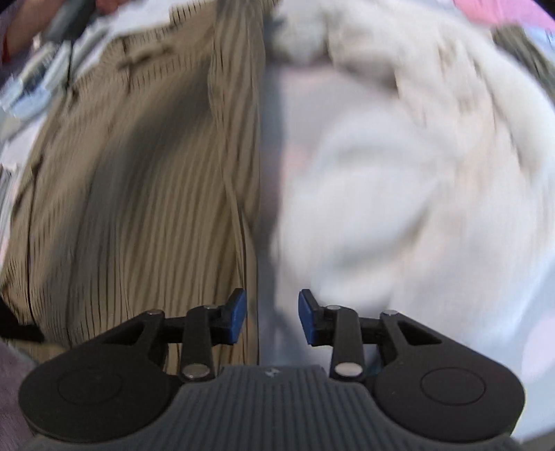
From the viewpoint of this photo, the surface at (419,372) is 2.1 inches away.
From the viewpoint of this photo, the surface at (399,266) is 5.9 inches away.
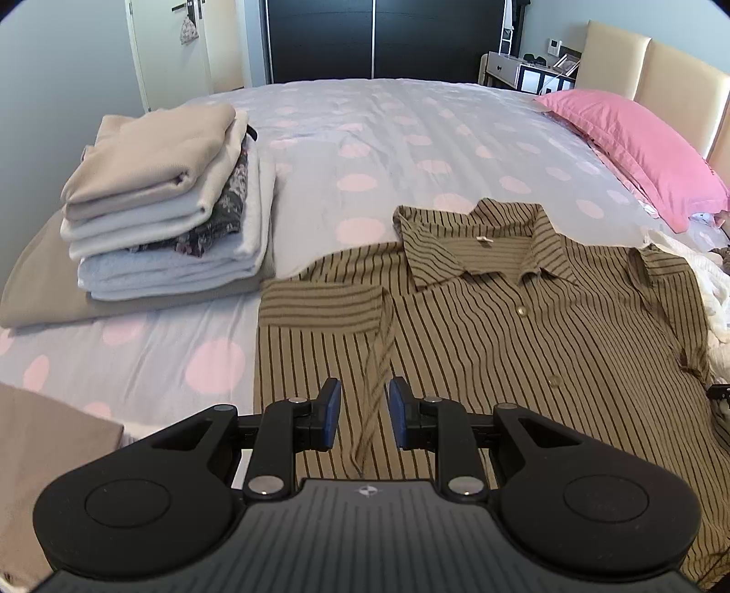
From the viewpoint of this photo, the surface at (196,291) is 14.6 inches away.
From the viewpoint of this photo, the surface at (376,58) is 69.8 inches away.
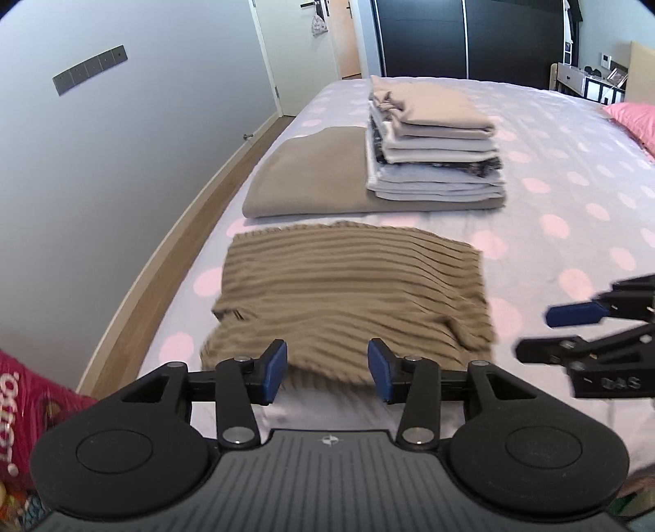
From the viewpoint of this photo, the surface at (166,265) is 53.8 inches away.
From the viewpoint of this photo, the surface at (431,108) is 17.9 inches away.
